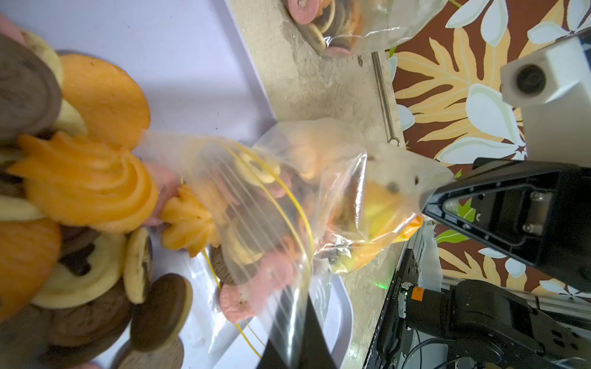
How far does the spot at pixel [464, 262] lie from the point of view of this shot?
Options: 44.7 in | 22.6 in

22.6 in

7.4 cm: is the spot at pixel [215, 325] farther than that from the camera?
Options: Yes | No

Yes

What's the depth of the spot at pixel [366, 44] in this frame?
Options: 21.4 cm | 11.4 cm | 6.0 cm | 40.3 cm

21.4 cm

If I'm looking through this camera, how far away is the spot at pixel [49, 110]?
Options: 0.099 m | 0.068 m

0.068 m

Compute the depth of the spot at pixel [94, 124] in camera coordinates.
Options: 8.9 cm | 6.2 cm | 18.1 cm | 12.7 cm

8.9 cm

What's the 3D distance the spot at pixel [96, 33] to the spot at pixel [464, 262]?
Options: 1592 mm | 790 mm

790 mm

